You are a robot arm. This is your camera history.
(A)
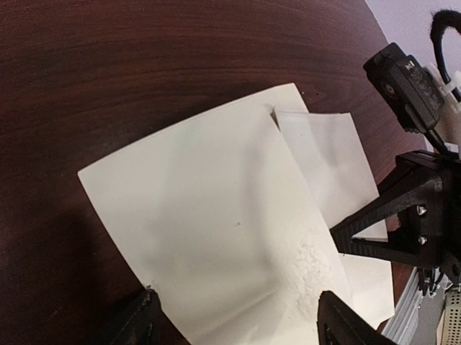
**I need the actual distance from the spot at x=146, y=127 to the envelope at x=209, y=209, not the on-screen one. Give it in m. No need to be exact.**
0.05

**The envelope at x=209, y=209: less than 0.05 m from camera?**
No.

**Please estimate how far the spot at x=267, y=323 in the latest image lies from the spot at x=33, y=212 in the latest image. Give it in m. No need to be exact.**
0.12

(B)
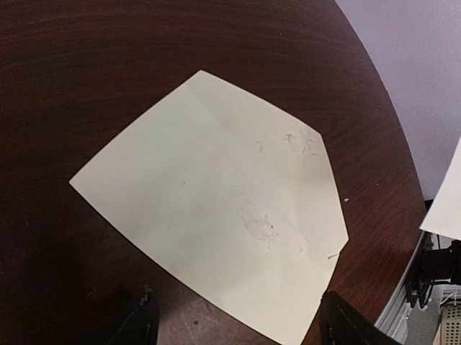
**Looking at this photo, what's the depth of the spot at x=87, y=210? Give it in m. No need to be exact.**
0.12

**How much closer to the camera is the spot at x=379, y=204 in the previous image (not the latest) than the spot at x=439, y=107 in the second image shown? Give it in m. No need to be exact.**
0.29

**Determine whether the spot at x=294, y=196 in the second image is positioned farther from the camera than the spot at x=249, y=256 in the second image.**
Yes.

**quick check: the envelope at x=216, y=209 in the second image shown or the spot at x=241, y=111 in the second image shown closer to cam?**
envelope at x=216, y=209 in the second image shown

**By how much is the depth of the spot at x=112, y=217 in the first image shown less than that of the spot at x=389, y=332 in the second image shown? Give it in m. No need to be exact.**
0.18

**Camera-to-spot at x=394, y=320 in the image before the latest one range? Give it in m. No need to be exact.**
0.23

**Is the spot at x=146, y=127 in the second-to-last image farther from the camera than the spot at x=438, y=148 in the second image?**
No.

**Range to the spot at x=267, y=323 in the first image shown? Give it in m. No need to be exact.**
0.11

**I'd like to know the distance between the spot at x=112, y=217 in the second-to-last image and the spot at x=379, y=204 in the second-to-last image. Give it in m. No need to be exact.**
0.14

